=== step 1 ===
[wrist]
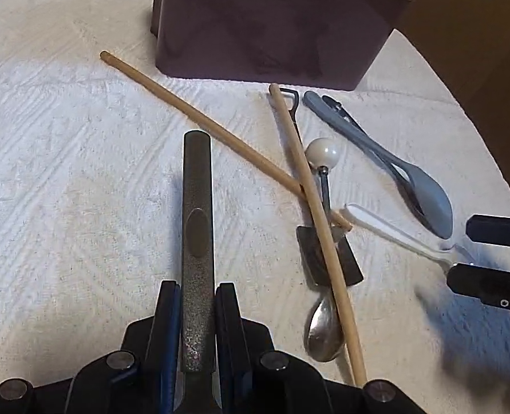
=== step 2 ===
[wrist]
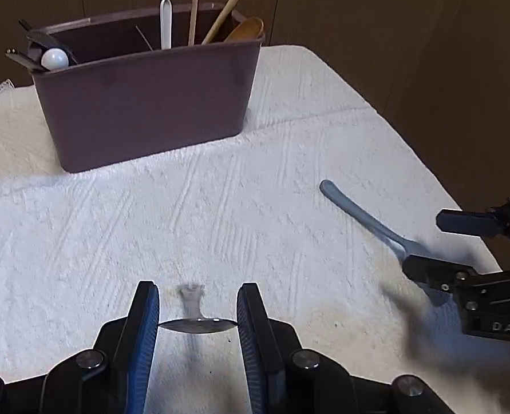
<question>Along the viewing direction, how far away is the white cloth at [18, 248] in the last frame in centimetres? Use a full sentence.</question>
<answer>The distance from the camera to the white cloth at [18, 248] in the last frame is 22.1 cm.</answer>
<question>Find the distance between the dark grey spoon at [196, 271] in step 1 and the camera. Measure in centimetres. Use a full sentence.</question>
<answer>The camera sees the dark grey spoon at [196, 271] in step 1 at a depth of 12.7 cm.</answer>
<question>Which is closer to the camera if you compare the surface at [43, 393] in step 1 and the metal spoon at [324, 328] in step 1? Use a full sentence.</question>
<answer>Comparing how far the surface at [43, 393] in step 1 and the metal spoon at [324, 328] in step 1 are from the camera, the nearer is the surface at [43, 393] in step 1.</answer>
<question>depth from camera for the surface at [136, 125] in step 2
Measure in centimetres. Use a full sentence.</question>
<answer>The estimated depth of the surface at [136, 125] in step 2 from the camera is 27.0 cm.</answer>
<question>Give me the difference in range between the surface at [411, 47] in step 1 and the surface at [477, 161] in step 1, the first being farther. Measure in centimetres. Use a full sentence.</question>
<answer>Relative to the camera, the surface at [411, 47] in step 1 is deeper than the surface at [477, 161] in step 1 by 10.4 cm.</answer>
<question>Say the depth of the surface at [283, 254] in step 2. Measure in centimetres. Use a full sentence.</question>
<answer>Measured from the camera, the surface at [283, 254] in step 2 is 26.8 cm away.</answer>
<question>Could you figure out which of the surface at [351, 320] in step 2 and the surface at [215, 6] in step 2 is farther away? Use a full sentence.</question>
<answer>Given the surface at [351, 320] in step 2 and the surface at [215, 6] in step 2, the farther one from the lens is the surface at [215, 6] in step 2.</answer>
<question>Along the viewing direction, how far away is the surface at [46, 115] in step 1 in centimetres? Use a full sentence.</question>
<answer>The z-distance from the camera to the surface at [46, 115] in step 1 is 18.1 cm.</answer>
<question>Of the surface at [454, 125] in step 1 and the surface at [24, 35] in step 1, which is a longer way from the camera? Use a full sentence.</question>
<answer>Comparing how far the surface at [454, 125] in step 1 and the surface at [24, 35] in step 1 are from the camera, the farther is the surface at [454, 125] in step 1.</answer>
